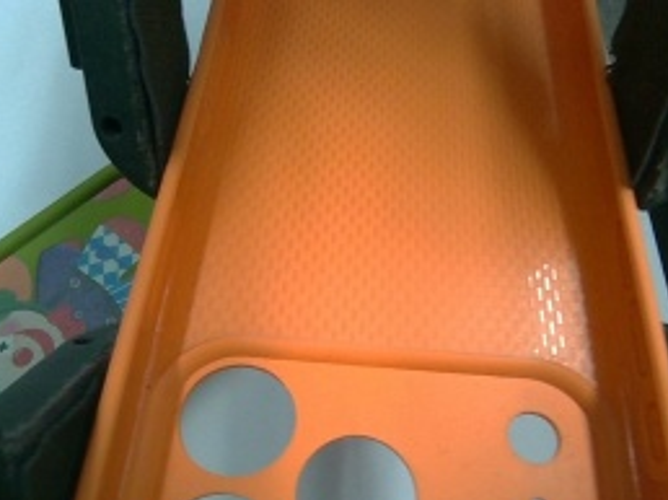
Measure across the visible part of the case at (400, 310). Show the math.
Physical size ≈ 7.1 cm
Opposite edges: (128, 310), (656, 310)
Size in pixels = 656 − 128 = 528 px
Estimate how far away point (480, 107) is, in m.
0.10
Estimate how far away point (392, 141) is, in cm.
10.1
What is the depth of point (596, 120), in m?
0.09
